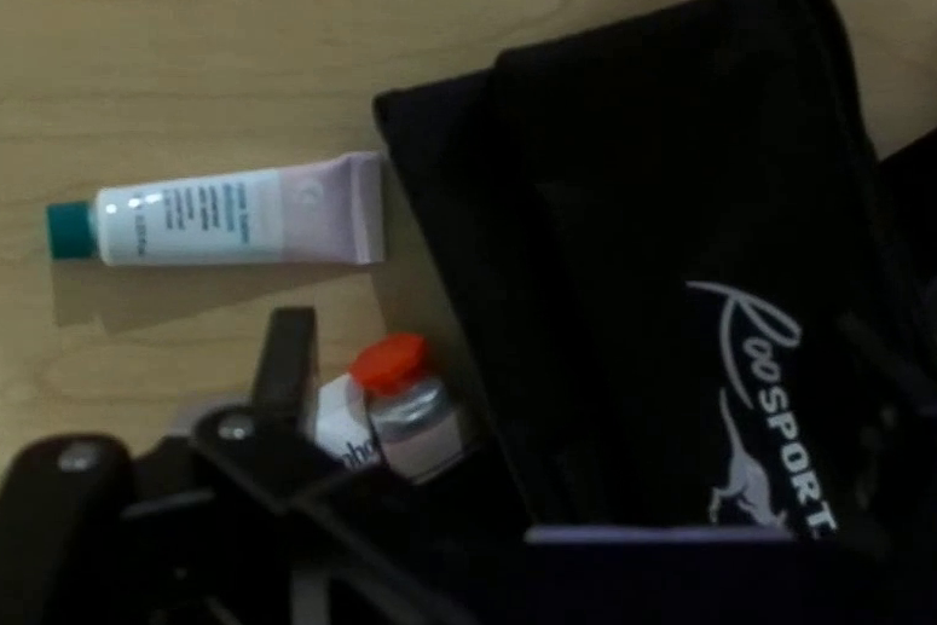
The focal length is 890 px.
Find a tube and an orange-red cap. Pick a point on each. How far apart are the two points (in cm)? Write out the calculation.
Tube: at (296, 213), depth ≈ 18.8 cm
Orange-red cap: at (387, 370), depth ≈ 18.7 cm
Difference in the image plane ≈ 3.8 cm
Depth difference = 18.8 - 18.7 = 0.1 cm
Total distance = √(difference in the image plane² + depth difference²) = √(3.8² + 0.1²) = 3.8 cm
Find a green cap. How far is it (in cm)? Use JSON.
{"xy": [70, 231], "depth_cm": 17.2}
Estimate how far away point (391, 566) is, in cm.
8.4
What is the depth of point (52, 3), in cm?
18.1
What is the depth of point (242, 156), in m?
0.191
